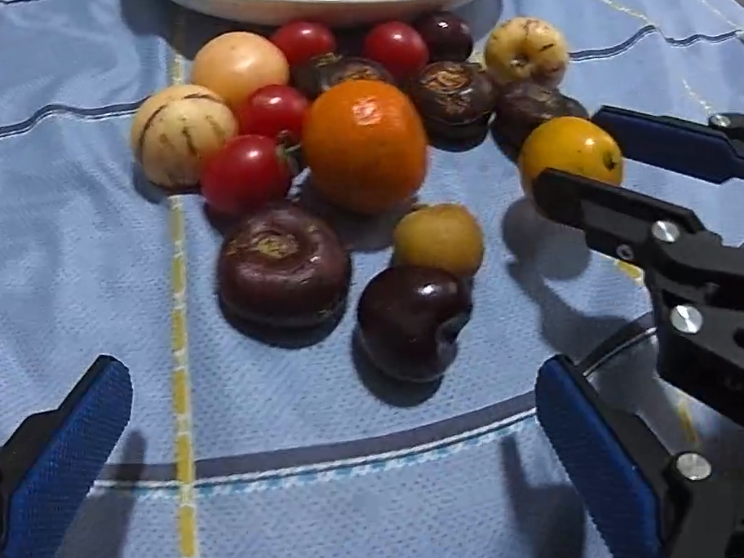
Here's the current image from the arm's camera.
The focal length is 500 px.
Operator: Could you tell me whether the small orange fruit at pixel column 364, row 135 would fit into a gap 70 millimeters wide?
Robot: yes
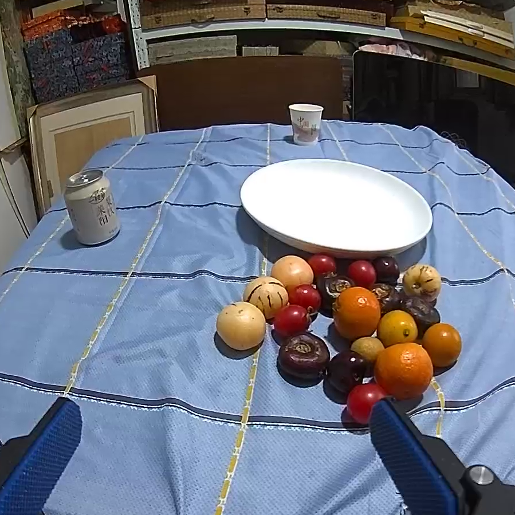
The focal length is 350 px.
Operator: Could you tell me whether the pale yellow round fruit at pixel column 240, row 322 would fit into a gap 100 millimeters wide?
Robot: yes
